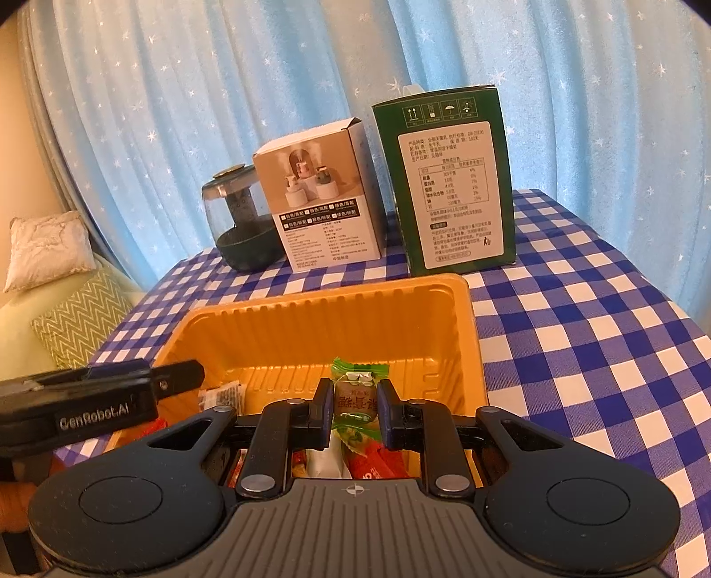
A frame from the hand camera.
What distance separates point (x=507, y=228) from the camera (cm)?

33.3

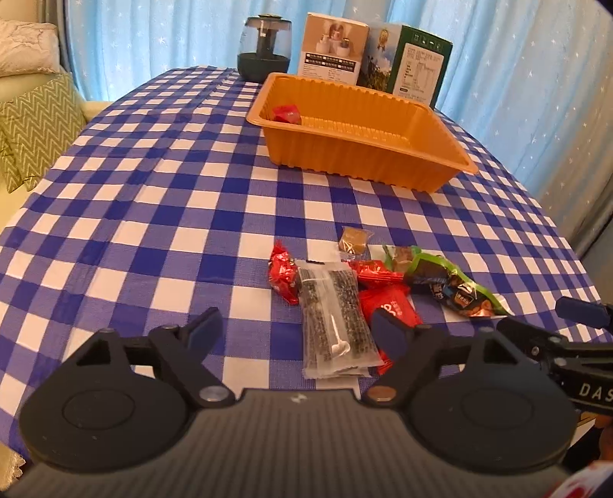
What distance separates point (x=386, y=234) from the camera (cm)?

27.1

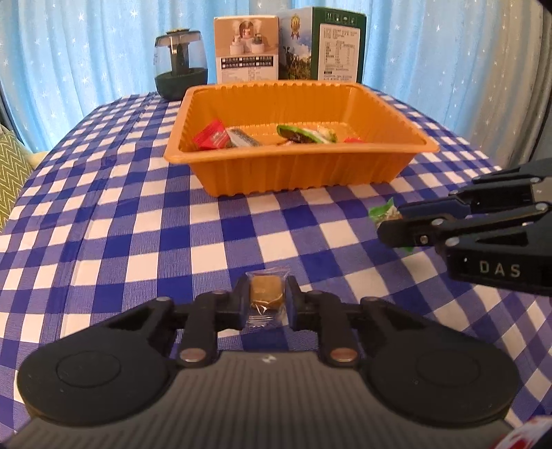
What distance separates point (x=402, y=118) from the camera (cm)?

27.2

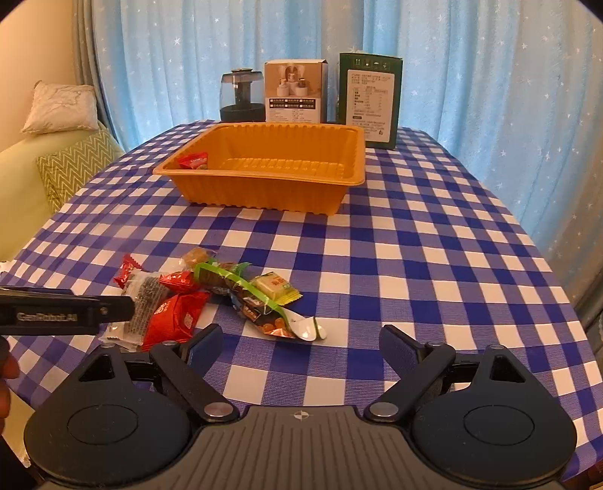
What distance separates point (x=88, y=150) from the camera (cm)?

97.1

